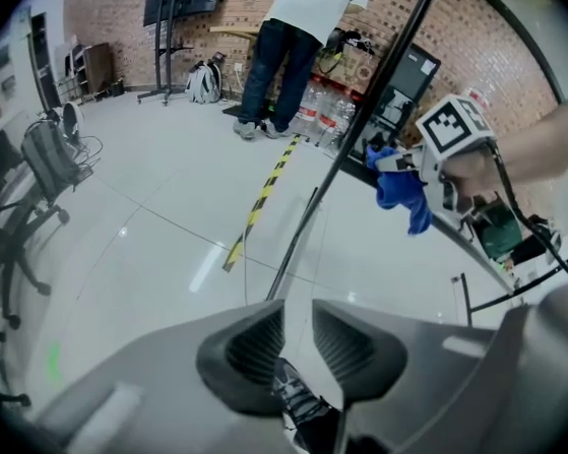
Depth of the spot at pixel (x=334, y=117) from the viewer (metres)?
0.945 m
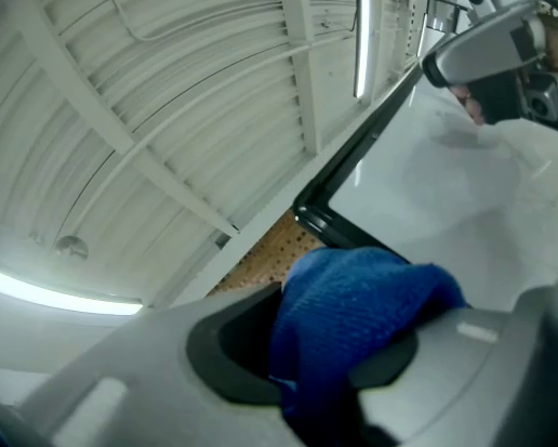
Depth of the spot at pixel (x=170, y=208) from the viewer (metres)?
1.253 m
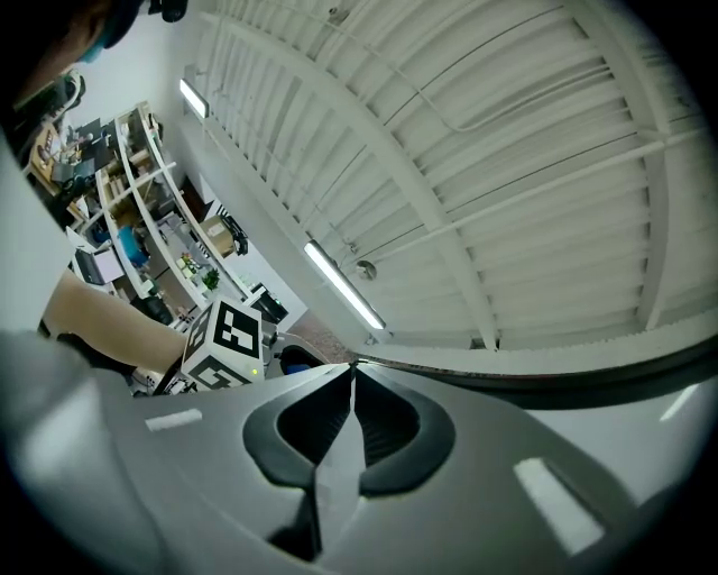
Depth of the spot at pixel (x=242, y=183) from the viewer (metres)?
2.011 m
